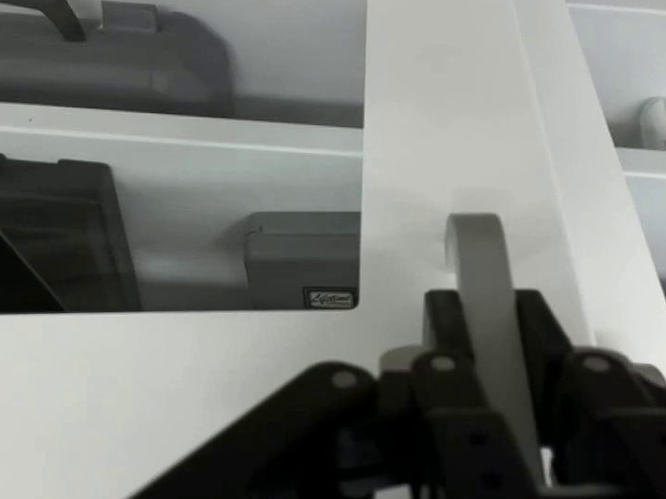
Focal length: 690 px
Is the grey toolbox seen at 2,55 farther from the camera than the vertical grey door handle seen at 481,251?

yep

So which is further, point 618,104 or point 124,52? Use a full sentence.

Seen from the camera, of point 618,104 and point 124,52 the further one is point 618,104.

need distance the vertical grey door handle seen at 481,251 to point 134,70
Use a full sentence.

The distance separating the vertical grey door handle seen at 481,251 and point 134,70 is roughly 16.8 in.

How far does point 234,208 sit from the grey toolbox seen at 2,55? Reply in plain English.

Straight-line distance, the grey toolbox seen at 2,55 to point 234,208: 9.0 in.

Where along the depth axis is point 344,401, counting from the camera? Use a full sentence.

In camera coordinates, point 344,401 has a depth of 4.4 in.

